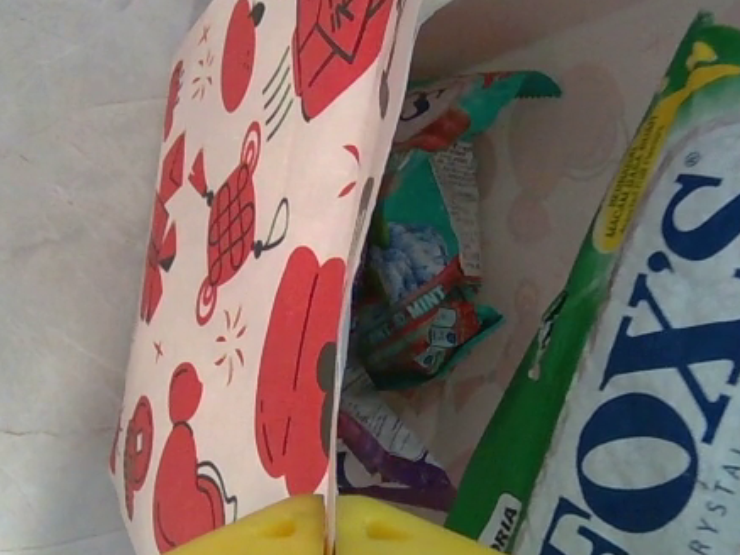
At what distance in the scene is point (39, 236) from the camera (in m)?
0.29

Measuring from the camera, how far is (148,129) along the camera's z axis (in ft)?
1.02

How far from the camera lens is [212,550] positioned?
72 mm

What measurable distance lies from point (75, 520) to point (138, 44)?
0.22 metres

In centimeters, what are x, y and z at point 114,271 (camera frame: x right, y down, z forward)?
(-12.0, -0.3, 30.3)

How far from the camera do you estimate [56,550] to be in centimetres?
29.2

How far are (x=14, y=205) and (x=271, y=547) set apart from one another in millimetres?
266

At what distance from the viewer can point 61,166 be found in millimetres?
294

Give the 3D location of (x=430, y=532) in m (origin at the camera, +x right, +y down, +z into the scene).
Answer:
(0.007, 0.030, 0.078)

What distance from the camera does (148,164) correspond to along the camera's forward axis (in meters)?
0.31

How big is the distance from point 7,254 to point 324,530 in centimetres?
26.1

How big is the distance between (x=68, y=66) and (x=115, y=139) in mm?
38

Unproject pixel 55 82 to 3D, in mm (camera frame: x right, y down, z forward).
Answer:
(-143, -89, 293)

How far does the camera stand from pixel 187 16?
31.8 centimetres

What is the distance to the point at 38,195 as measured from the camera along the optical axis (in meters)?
0.29

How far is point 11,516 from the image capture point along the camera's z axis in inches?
11.18

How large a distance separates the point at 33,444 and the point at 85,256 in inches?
3.47
